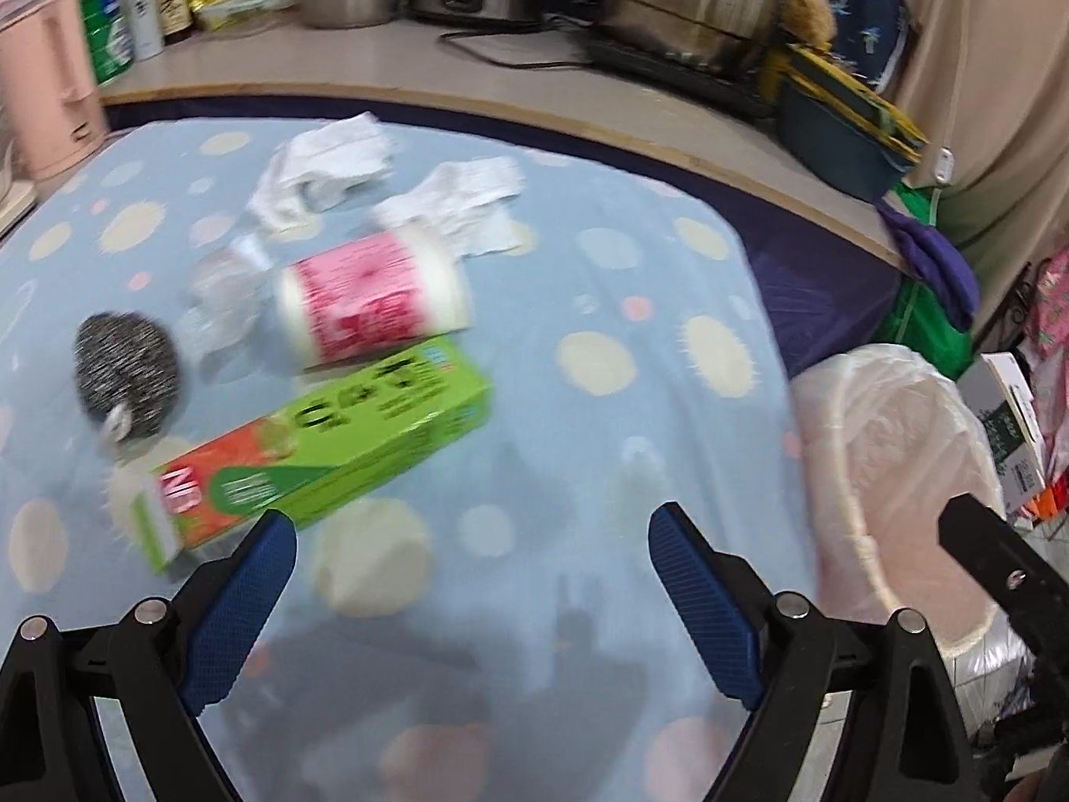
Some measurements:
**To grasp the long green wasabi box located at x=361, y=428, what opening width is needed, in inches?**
1.9 inches

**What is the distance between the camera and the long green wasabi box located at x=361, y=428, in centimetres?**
19.0 centimetres

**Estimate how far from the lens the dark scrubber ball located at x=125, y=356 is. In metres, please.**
0.174 metres

